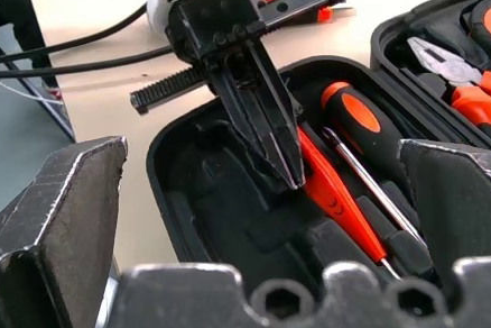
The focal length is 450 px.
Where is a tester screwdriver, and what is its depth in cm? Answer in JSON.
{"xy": [326, 196], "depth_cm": 21.5}
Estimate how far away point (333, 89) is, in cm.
25.4
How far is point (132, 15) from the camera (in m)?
0.345
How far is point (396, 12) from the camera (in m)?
0.335
